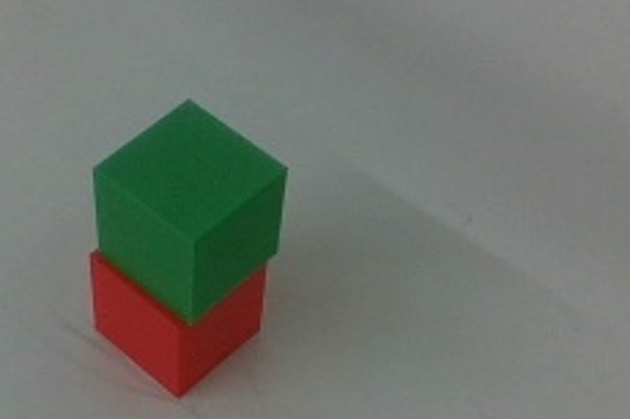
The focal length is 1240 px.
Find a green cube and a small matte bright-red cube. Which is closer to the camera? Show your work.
Green cube: pixel (187, 187), depth ≈ 43.5 cm
Small matte bright-red cube: pixel (173, 349), depth ≈ 48.4 cm
Depths: 43.5 < 48.4
Closer to the camera: green cube
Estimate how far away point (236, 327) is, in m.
0.506
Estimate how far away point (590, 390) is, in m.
0.516
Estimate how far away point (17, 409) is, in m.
0.500
